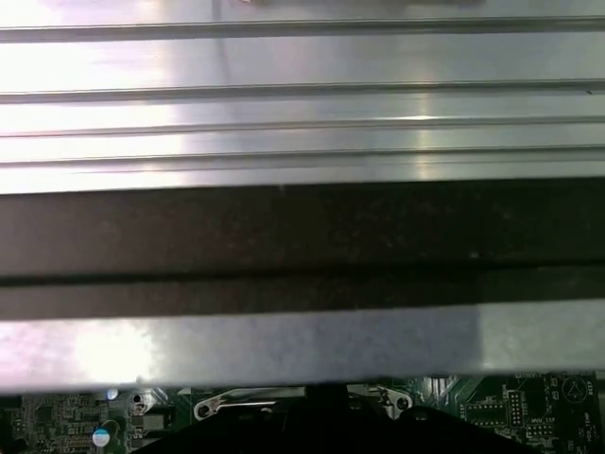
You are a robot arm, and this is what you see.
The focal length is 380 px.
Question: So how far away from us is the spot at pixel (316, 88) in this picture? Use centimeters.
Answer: 21.3

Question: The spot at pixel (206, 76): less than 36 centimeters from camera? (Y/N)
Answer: Y.

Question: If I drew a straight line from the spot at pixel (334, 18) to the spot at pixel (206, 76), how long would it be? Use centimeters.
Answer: 8.1

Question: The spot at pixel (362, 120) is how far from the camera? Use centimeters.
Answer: 21.2

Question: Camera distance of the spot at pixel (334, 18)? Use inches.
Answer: 8.5

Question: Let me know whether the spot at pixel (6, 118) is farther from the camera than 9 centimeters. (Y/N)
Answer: Y.

